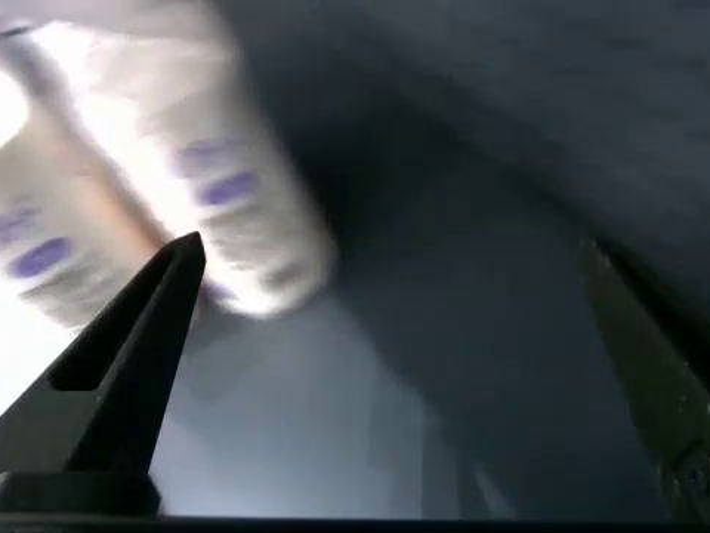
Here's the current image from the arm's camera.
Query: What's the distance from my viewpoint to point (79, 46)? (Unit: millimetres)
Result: 169 millimetres
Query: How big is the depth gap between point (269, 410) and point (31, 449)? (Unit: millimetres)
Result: 181 millimetres
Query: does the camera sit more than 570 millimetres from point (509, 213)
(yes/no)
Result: no
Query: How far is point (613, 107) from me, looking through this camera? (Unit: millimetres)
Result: 216 millimetres
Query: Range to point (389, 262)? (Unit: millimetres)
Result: 291 millimetres
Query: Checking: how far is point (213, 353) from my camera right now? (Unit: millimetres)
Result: 274 millimetres
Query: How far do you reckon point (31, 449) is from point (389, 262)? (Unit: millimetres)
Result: 235 millimetres
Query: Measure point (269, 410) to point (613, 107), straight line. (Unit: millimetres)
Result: 216 millimetres
